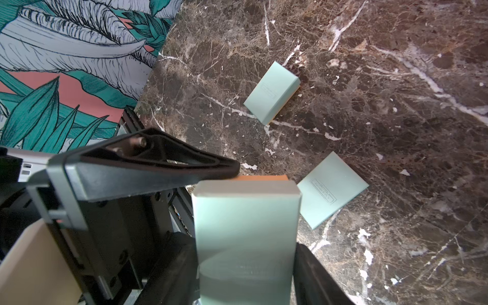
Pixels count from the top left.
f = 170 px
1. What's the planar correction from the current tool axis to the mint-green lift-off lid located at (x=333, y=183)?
4.3in to the right, 1.3in down
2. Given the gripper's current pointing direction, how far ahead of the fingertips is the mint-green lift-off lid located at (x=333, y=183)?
4.3in
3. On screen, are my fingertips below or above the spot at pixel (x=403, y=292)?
above
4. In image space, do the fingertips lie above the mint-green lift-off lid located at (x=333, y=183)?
no
